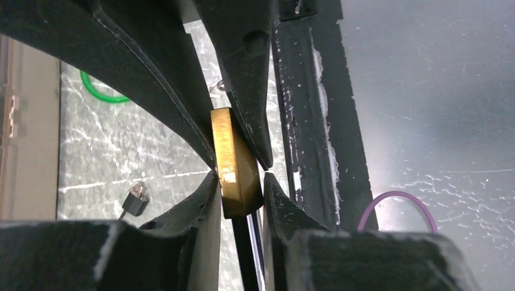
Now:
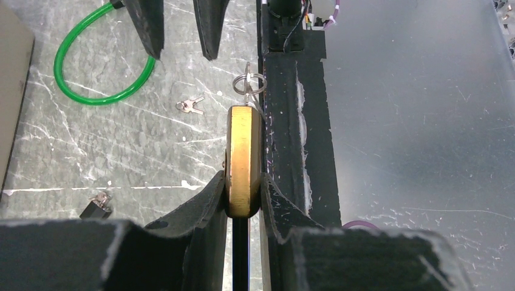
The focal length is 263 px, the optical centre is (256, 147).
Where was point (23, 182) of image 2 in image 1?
[73, 180]
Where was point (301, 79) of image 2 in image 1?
[317, 46]
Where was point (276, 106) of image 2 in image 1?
[293, 79]
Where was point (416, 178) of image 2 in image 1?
[456, 138]
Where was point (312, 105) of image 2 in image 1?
[331, 73]
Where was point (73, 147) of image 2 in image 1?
[108, 145]
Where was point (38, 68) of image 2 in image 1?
[68, 75]
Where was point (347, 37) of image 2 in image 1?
out of view
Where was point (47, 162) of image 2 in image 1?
[88, 160]
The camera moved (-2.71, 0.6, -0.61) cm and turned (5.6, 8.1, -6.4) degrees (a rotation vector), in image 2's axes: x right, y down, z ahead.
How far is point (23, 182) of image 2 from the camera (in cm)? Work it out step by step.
Same point in image 1: (73, 180)
Lens distortion: small
Without the rotation = (73, 180) rotated by (-5.6, -8.1, 6.4) degrees = (3, 186)
Shift in x = 3 - 23 = -20 px
Pixels from centre = 3 - 256 = -253 px
Depth = (focal length · move right - pixels from centre · move ahead) / shift = (263 · (-2.71) - (-253) · (-0.61)) / (-20) = (-712.73 - 154.33) / (-20) = -867.06 / (-20) = 43.4 cm
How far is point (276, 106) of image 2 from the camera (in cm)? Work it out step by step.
Same point in image 1: (293, 79)
Lens distortion: small
Without the rotation = (293, 79) rotated by (-5.6, -8.1, 6.4) degrees = (261, 109)
Shift in x = 261 - 276 = -15 px
Pixels from centre = 261 - 256 = 5 px
Depth = (focal length · move right - pixels from centre · move ahead) / shift = (263 · (-2.71) - 5 · (-0.61)) / (-15) = (-712.73 - (-3.05)) / (-15) = -709.68 / (-15) = 47.3 cm
